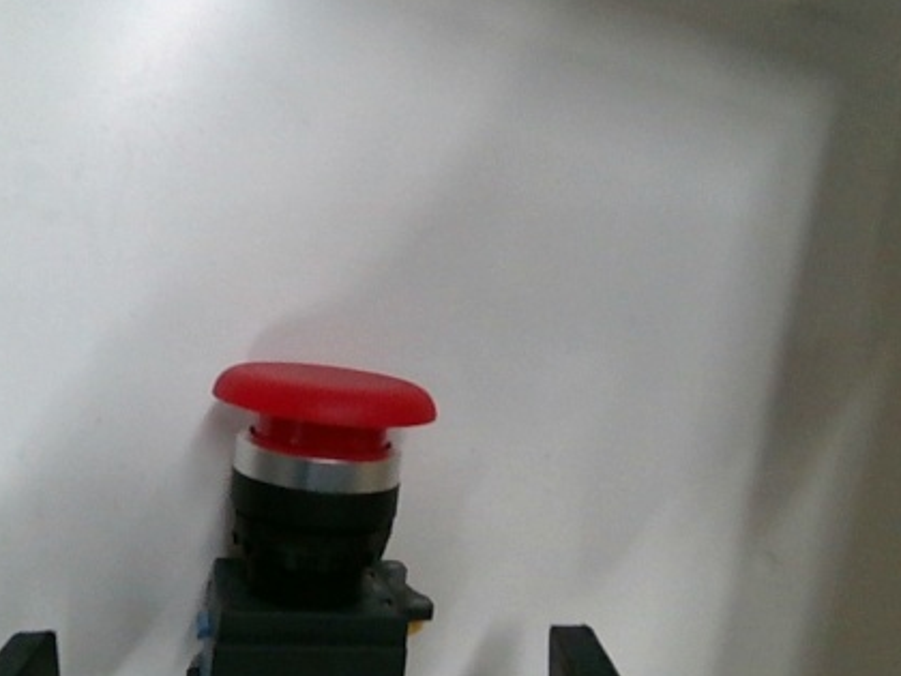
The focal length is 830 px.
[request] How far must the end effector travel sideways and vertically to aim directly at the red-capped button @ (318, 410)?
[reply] 0 cm right and 5 cm up, roughly.
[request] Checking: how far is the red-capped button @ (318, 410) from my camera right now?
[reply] Roughly 13 cm from the viewpoint.
